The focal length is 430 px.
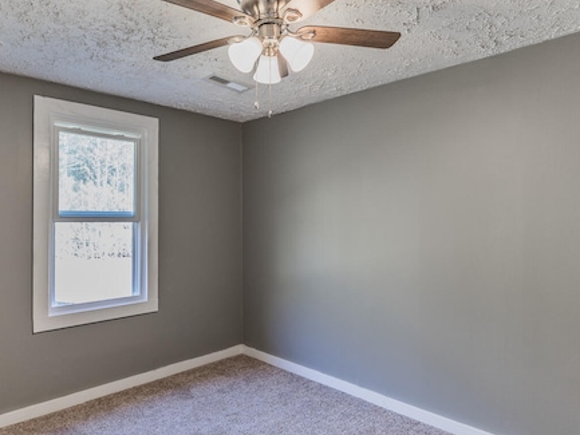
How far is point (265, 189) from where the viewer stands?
160 inches

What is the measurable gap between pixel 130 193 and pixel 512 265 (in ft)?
9.25

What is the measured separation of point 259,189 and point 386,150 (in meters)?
1.39

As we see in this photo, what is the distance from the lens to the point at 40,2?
186cm

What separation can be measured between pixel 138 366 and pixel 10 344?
1021 mm

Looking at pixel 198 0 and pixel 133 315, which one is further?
pixel 133 315

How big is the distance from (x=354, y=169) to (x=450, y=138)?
0.76 metres

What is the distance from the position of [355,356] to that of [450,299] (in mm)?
920

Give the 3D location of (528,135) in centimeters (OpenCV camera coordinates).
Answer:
(138, -48, 257)

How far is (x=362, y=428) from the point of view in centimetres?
290

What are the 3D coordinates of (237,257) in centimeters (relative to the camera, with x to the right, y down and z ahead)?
(-53, 40, 430)

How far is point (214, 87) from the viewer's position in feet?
10.3

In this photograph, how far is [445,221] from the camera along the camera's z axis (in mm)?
2923

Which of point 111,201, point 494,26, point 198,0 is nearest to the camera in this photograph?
point 198,0

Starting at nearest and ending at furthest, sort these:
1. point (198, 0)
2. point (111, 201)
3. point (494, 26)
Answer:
point (198, 0)
point (494, 26)
point (111, 201)

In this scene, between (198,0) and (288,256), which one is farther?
(288,256)

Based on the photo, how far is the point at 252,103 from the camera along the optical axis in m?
3.60

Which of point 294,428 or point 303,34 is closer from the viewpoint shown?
point 303,34

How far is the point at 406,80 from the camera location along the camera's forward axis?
309cm

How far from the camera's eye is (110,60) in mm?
2573

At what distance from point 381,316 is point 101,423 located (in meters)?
2.09

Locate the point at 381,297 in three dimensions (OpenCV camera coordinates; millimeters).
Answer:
(666, 593, 3246)

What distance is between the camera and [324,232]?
11.8ft
